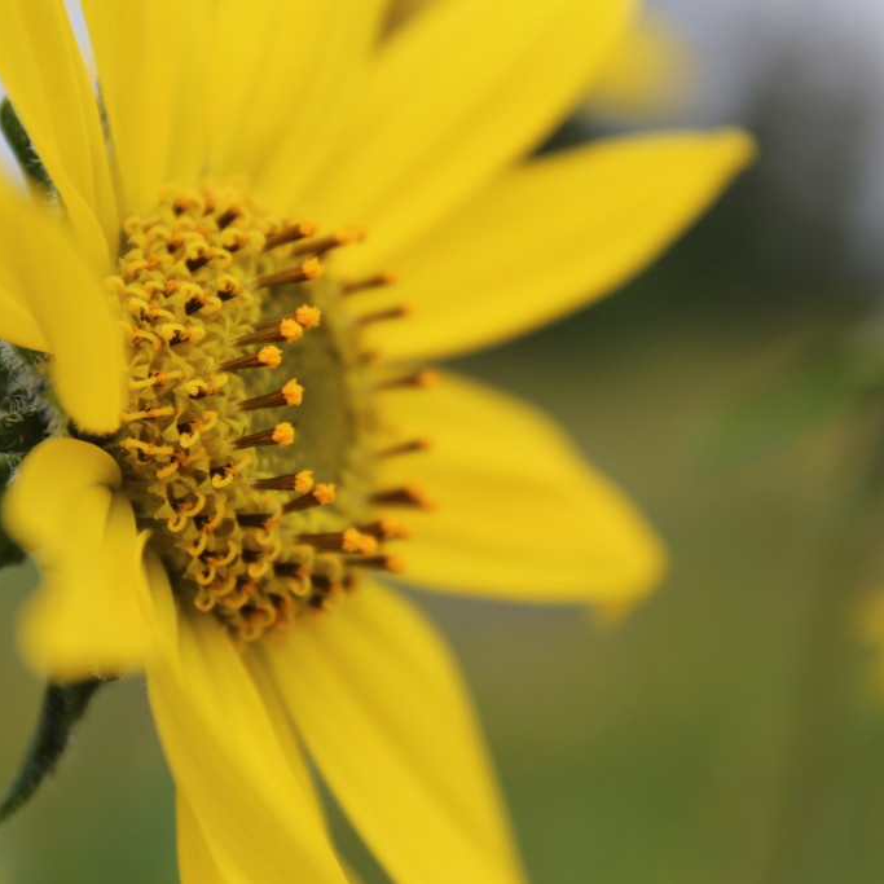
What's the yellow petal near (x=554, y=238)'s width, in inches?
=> It's about 0.3 in across.
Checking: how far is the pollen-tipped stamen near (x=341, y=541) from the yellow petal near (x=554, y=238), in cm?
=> About 2.6 cm.
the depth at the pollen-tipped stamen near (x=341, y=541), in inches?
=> Somewhere near 3.8 in.
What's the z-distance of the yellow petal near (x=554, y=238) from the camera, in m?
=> Somewhere near 0.113 m.
